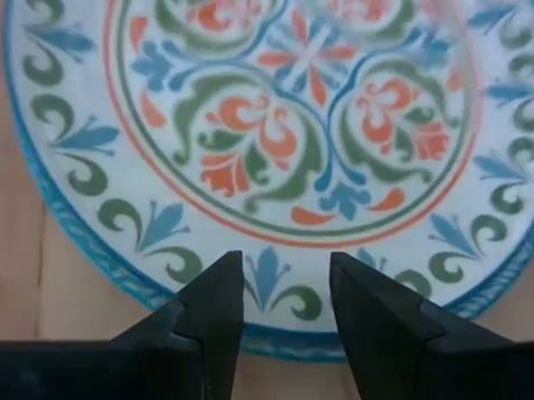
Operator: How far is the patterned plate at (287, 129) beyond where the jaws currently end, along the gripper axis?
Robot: Roughly 0.033 m ahead of the tips.
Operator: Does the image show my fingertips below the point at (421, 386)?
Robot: No.
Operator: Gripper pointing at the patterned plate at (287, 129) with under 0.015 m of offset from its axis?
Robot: No
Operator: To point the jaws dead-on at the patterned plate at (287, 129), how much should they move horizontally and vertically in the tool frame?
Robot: You'd move 0.001 m right and 0.036 m up.
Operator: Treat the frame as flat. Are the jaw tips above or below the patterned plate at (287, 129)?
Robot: The jaw tips appear below the patterned plate at (287, 129) in the frame.
